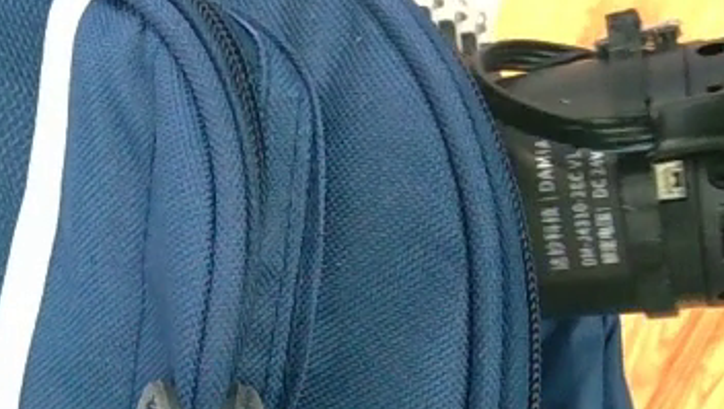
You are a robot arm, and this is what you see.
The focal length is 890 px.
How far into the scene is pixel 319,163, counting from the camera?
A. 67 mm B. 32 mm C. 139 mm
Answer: C
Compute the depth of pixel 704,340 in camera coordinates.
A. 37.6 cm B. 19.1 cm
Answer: A
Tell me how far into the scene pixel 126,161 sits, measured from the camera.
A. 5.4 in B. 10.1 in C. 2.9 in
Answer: A
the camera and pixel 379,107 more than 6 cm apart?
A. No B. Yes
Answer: B
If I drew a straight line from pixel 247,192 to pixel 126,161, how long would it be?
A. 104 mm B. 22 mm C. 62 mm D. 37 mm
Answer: B
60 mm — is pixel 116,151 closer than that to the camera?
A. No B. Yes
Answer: A
